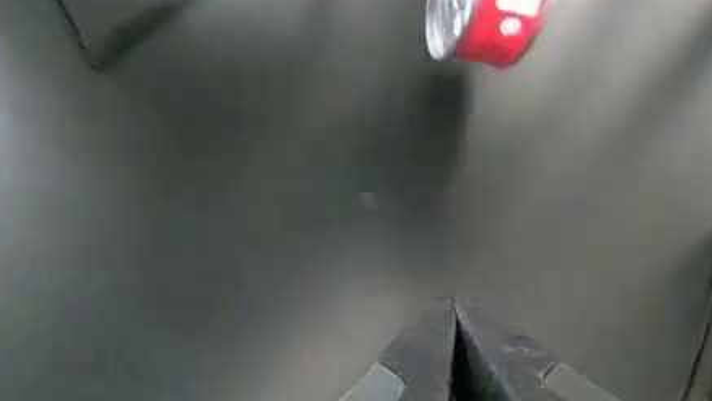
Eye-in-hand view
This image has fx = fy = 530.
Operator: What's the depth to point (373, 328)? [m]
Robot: 0.218m
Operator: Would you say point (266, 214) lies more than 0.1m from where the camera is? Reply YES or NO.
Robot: YES
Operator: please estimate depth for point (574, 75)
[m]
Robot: 0.287m
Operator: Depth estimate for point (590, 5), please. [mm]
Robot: 313mm
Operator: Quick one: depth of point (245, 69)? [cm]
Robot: 27.3cm
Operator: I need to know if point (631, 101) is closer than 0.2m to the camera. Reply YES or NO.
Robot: NO
